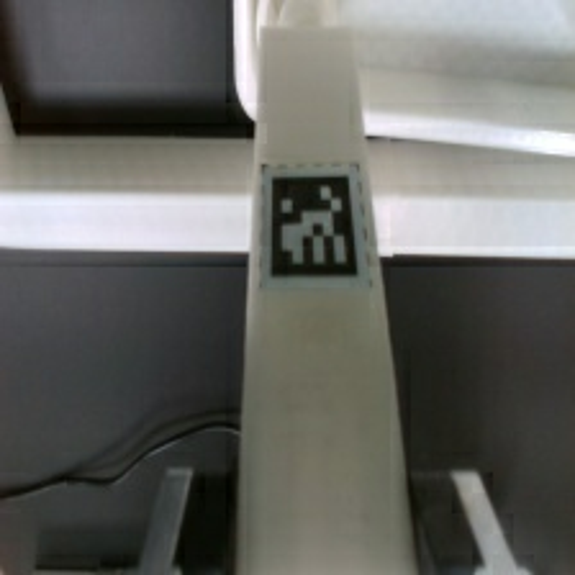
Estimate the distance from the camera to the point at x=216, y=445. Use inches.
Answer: 12.7 inches
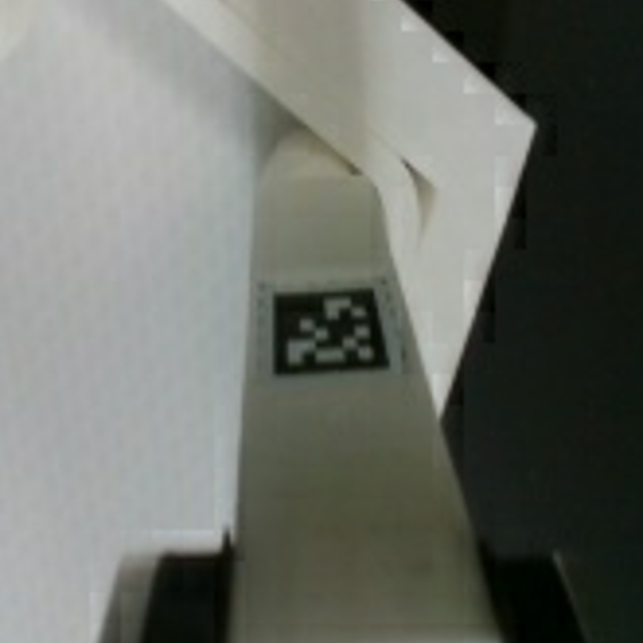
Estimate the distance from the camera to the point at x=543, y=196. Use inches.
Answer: 8.0 inches
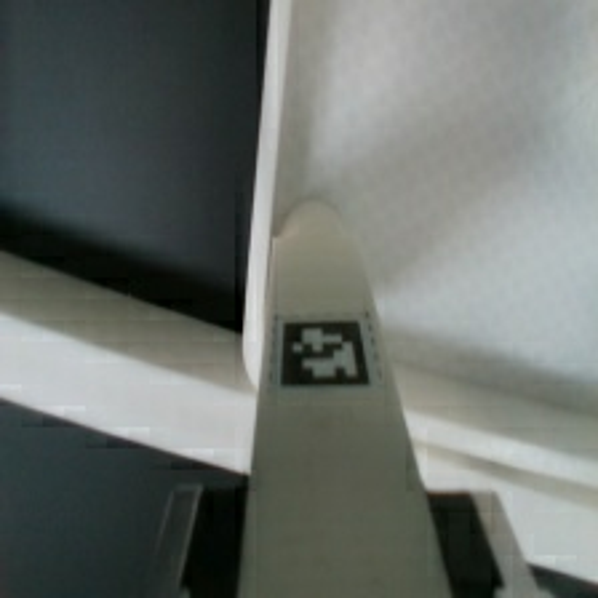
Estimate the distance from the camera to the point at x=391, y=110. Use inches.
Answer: 6.5 inches
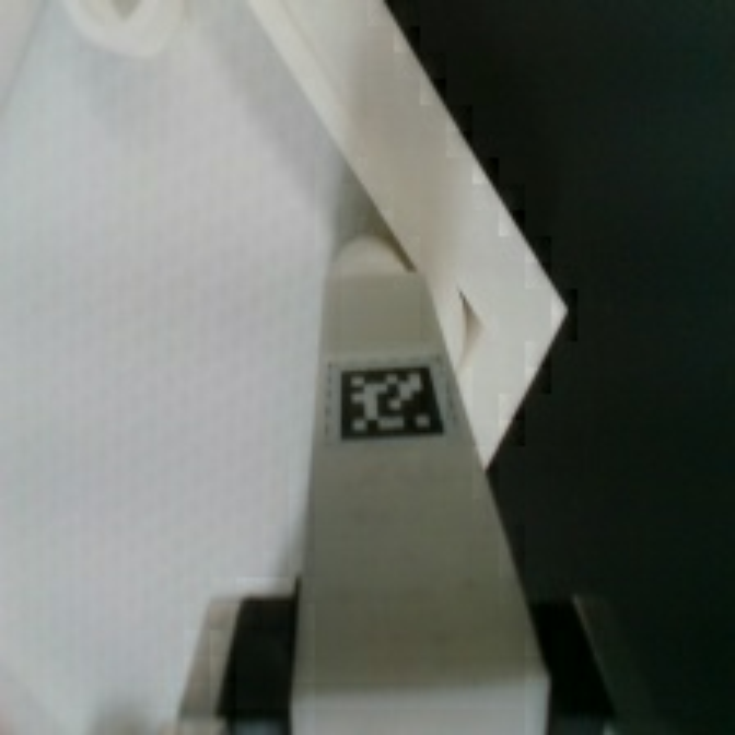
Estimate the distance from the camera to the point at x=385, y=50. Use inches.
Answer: 6.1 inches
